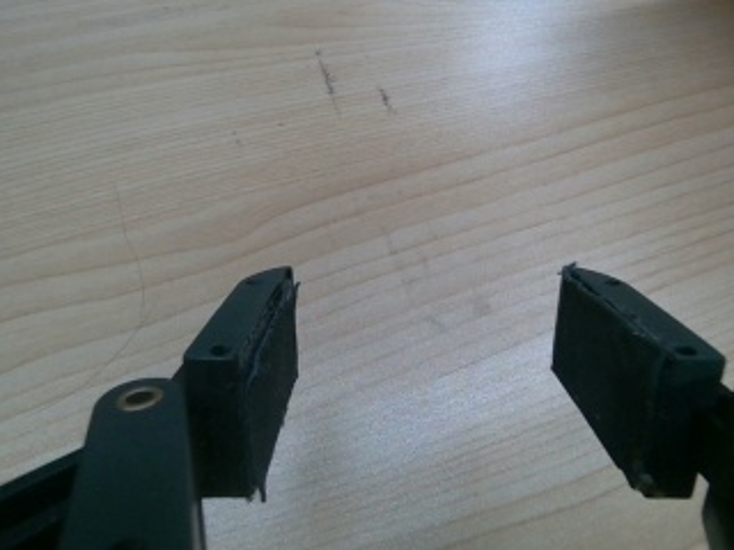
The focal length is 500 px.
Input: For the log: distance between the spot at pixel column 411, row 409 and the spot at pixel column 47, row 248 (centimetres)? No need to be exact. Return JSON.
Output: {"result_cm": 14}
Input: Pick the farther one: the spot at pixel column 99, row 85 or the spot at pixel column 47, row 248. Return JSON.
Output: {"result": "spot at pixel column 99, row 85"}
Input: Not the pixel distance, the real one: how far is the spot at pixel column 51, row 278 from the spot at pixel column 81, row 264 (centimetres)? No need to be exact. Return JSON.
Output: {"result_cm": 1}
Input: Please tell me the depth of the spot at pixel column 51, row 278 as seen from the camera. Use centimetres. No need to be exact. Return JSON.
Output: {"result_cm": 18}
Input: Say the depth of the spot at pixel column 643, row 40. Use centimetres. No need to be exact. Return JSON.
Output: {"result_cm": 25}
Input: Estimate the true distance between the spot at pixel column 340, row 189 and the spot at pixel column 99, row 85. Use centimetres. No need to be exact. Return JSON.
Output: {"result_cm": 12}
